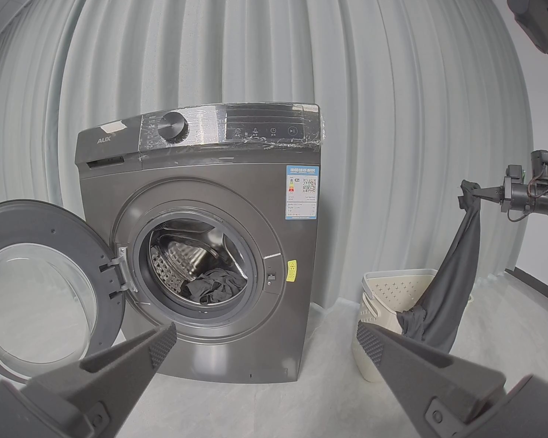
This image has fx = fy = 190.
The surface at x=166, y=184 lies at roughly 37.9 cm from the camera.
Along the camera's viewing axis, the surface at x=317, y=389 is 53.0 cm out.
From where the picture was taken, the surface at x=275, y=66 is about 72.7 cm away.
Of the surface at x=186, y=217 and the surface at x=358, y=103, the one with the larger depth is the surface at x=358, y=103.
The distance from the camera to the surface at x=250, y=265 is 42.8 cm.
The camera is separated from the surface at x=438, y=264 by 93.0 cm.
